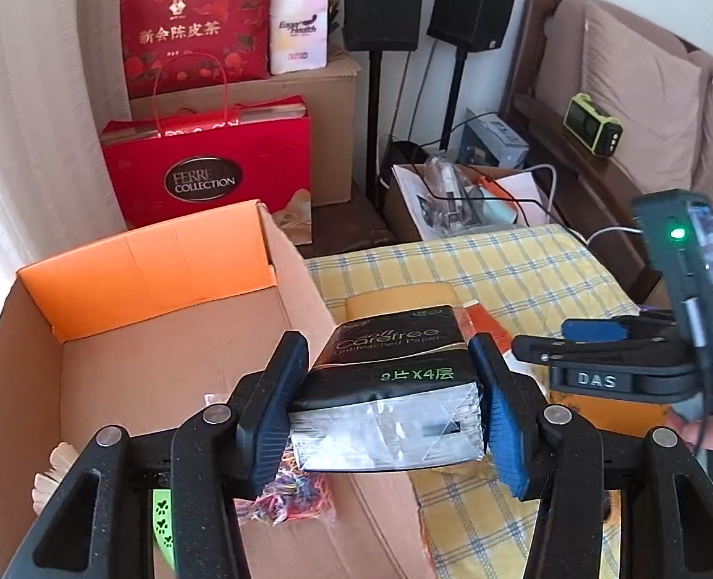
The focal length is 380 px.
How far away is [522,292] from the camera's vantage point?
0.373 meters

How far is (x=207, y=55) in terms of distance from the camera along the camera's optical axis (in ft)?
1.439

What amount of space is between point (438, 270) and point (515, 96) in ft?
2.677

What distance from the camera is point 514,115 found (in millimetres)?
920

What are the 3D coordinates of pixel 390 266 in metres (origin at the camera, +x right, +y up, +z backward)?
(0.035, 0.023, -0.386)

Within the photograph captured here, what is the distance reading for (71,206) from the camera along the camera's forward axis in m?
0.343

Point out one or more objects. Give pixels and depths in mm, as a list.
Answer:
- open orange cardboard box (154,315): 319 mm
- green strip (161,525): 190 mm
- black tissue pack (389,388): 96 mm

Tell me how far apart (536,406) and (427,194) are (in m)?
0.640

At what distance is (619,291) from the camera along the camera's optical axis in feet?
1.229

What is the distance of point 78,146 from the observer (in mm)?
314

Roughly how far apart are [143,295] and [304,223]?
36.1cm

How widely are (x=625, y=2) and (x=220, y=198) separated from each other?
1314 mm

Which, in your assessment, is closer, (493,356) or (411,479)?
(493,356)

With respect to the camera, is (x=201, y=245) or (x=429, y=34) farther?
(x=429, y=34)

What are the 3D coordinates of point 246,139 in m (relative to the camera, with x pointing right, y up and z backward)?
(-0.154, 0.200, -0.480)

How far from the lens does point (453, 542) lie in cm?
21.7

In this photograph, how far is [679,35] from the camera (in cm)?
80.4

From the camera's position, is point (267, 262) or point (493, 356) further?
point (267, 262)
